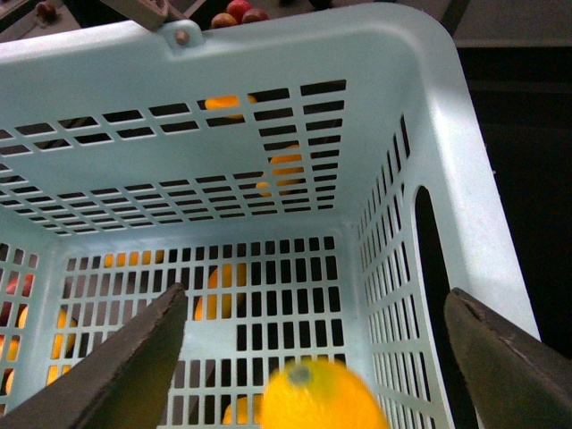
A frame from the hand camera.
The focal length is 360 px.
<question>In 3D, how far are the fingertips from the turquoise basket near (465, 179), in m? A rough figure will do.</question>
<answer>0.08</answer>
